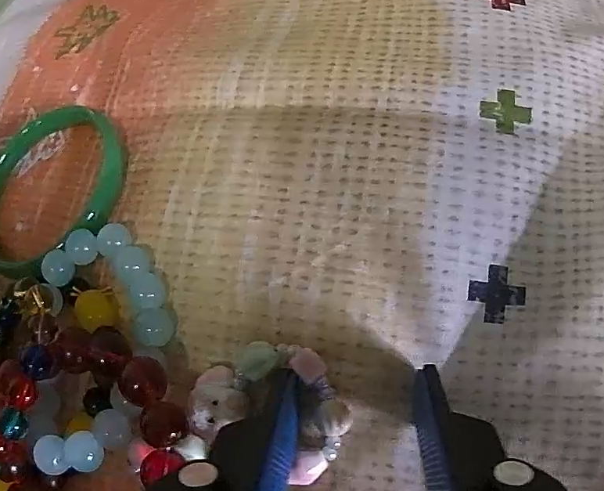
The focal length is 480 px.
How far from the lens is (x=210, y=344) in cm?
12.9

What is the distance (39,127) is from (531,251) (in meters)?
0.20

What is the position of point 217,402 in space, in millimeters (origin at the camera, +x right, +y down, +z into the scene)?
(-21, 38, 114)

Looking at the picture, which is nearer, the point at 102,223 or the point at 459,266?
the point at 459,266

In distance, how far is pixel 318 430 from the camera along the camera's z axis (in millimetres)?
108

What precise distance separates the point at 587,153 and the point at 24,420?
0.18m

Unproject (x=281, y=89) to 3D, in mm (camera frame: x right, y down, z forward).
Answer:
(-8, -53, 159)

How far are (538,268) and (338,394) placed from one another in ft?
0.20

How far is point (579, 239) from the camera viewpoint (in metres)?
0.12

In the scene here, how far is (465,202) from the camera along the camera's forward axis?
12.8 cm

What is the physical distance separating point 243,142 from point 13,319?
0.10 meters

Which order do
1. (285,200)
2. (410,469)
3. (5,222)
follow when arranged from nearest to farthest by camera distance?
(410,469) < (285,200) < (5,222)

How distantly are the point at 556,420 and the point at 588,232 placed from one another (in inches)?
2.08

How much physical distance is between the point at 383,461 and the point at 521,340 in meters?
0.05

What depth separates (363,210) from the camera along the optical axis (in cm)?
13.4

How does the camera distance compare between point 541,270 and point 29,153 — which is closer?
point 541,270

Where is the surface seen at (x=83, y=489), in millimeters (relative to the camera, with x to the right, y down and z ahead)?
(-68, 71, 120)

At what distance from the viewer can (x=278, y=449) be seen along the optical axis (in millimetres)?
87

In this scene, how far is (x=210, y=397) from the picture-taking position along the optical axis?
0.11 meters

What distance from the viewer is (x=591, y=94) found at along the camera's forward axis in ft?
0.44

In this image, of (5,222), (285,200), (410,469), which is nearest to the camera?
(410,469)

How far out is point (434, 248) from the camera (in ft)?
0.41

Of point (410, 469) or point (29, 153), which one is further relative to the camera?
point (29, 153)
